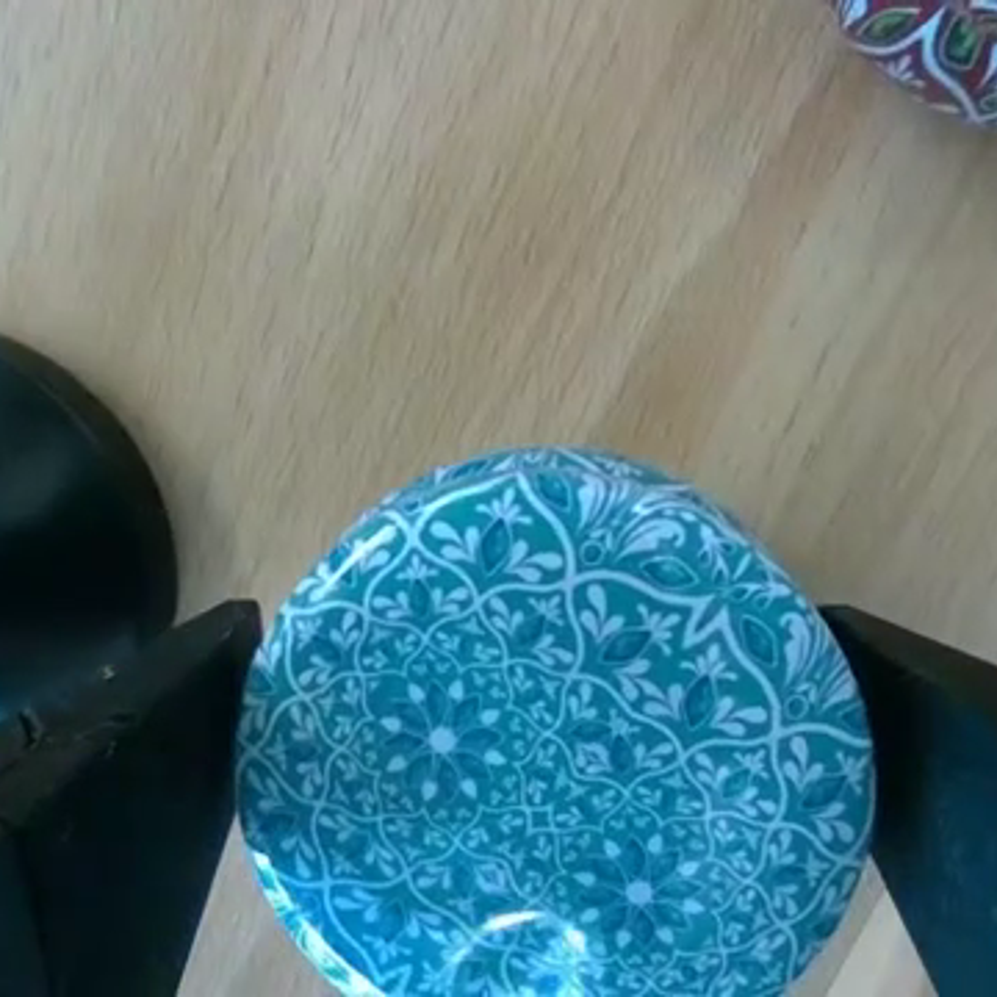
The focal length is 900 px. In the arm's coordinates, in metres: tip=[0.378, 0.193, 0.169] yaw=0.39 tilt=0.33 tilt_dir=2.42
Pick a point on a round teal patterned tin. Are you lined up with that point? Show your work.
Round teal patterned tin: pixel (555, 726)
Spot straight below the gripper: (541, 663)
Offset right in the picture ≈ 0.003 m
Offset up in the picture ≈ 0.001 m
Picture right, in the arm's axes = (cos(yaw), sin(yaw)) = (cos(0.39), sin(0.39)) = (0.925, 0.380)
Picture up, in the arm's axes = (-sin(yaw), cos(yaw)) = (-0.380, 0.925)
Move = offset right × picture right + offset up × picture up = 0.003 × (0.925, 0.380) + 0.001 × (-0.380, 0.925) = (0.002, 0.002) m
New position = tip + move = (0.378, 0.193) + (0.002, 0.002) = (0.380, 0.195) m
Length of the move = √(0.002² + 0.002²) = 0.003 m
Lined up (within 0.02 m)? 0.003 < 0.02, so yes
